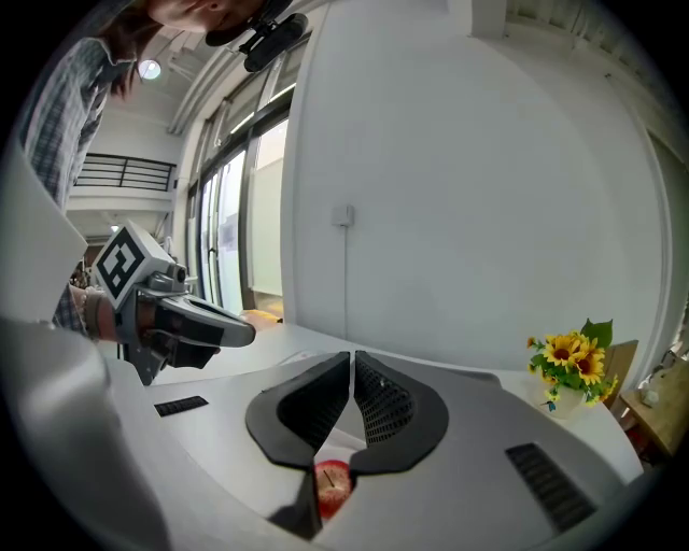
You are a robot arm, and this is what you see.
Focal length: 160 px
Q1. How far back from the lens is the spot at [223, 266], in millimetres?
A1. around 1774 mm

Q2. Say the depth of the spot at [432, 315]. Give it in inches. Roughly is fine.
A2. around 22 in

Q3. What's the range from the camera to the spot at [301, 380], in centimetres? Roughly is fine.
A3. around 7 cm

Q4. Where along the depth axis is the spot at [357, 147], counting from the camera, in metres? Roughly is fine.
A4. around 0.60 m

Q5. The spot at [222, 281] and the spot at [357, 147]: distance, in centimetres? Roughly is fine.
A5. around 219 cm

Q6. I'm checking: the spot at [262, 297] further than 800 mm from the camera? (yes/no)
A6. yes

